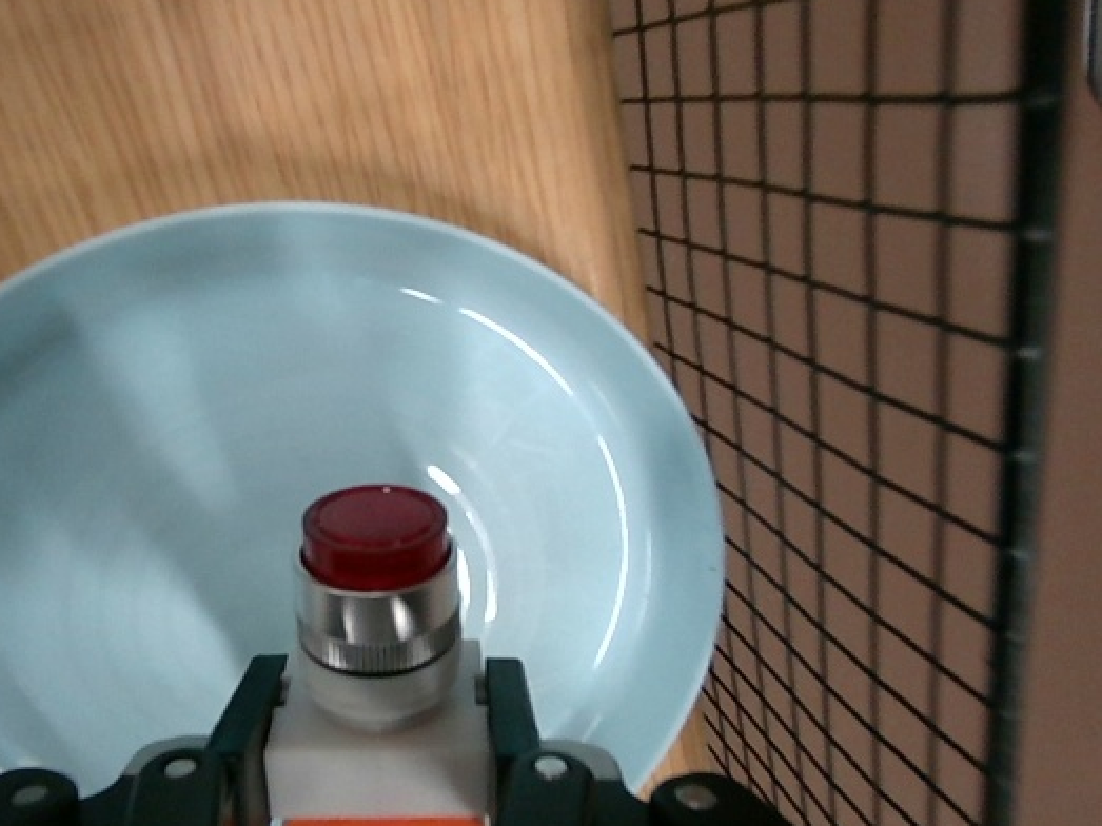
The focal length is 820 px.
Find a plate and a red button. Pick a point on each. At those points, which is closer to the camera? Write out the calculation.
Plate: pixel (53, 540), depth ~ 16.8 cm
Red button: pixel (371, 536), depth ~ 12.4 cm
Compare the depths: 12.4 < 16.8
Answer: red button
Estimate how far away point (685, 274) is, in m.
0.163
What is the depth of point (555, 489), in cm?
18.5
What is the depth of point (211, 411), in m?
0.165
